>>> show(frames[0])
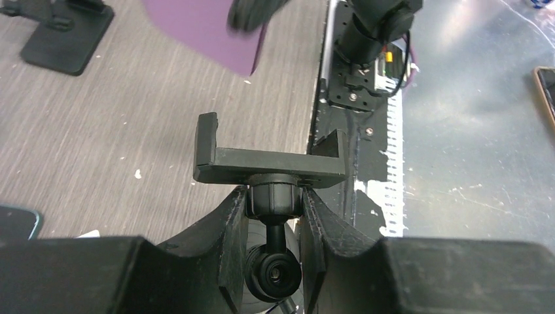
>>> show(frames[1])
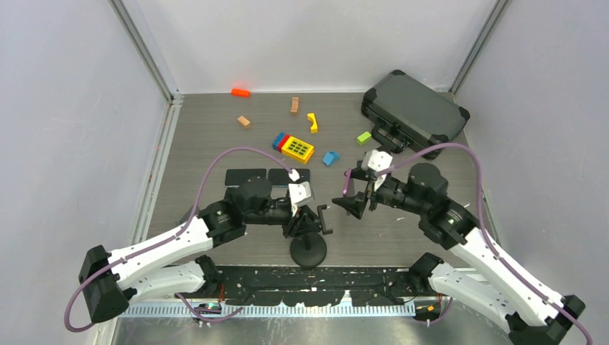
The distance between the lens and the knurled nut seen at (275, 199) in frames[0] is 11.9 cm.
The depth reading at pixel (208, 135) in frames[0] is 11.7 cm.
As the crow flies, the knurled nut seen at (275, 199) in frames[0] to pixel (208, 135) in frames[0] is 3.9 cm.
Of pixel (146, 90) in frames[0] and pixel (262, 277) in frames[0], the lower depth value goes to pixel (262, 277) in frames[0].
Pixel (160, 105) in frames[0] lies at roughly 35.7 cm from the camera.
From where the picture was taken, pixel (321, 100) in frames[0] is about 40.4 cm away.
